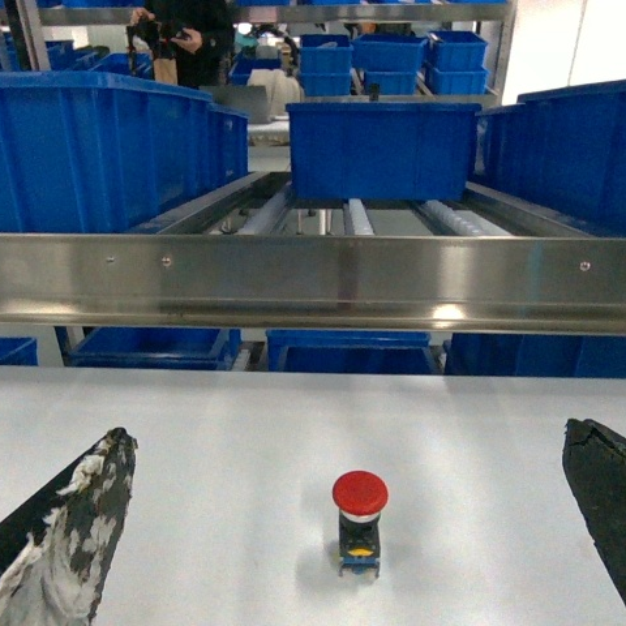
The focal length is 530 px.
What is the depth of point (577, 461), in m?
0.098
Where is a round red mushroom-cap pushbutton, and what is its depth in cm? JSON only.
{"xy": [361, 494], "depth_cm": 36.1}
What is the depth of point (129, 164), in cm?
56.4
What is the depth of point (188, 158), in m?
0.797
